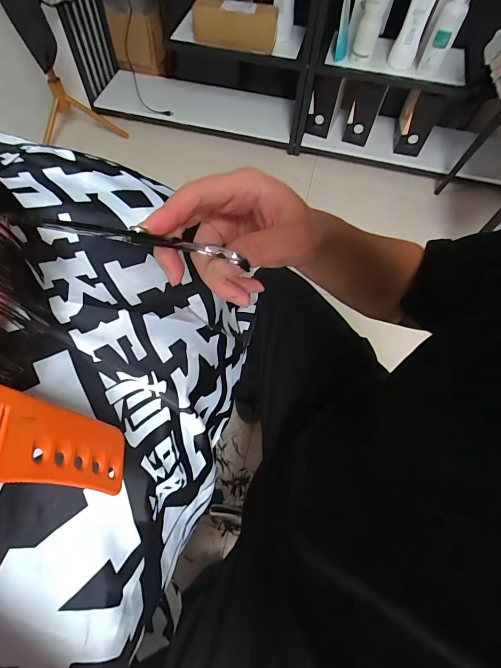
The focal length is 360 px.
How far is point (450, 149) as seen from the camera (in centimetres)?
139.0

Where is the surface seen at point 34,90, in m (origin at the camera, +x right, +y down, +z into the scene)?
(-0.859, -0.967, 1.322)

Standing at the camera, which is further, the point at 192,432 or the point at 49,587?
the point at 192,432

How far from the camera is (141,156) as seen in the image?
1.474 meters

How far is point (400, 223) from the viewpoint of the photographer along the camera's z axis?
160.7cm

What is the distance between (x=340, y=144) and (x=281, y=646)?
1526 mm

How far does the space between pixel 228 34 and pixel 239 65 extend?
0.116m

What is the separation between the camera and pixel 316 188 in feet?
4.938

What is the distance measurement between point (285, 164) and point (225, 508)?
50.65 inches

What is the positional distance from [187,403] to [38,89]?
1674 mm

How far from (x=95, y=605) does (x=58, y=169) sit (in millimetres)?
257

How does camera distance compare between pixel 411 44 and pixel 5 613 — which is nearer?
pixel 5 613

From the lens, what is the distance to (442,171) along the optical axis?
138.7cm

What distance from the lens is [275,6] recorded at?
3.509 ft

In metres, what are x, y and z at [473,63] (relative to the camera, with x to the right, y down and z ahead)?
(0.769, -0.937, 1.220)

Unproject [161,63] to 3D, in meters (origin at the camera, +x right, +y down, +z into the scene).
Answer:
(-0.387, -1.176, 1.469)

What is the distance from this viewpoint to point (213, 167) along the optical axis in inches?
62.82

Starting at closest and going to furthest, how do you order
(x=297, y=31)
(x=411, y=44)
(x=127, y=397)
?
(x=127, y=397)
(x=411, y=44)
(x=297, y=31)

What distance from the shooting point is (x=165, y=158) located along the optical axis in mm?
1488

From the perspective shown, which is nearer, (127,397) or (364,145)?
(127,397)

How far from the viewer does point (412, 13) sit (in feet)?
3.374

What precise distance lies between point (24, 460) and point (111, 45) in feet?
6.111

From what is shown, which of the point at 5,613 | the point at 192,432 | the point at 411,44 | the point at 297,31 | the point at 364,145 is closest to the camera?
the point at 5,613
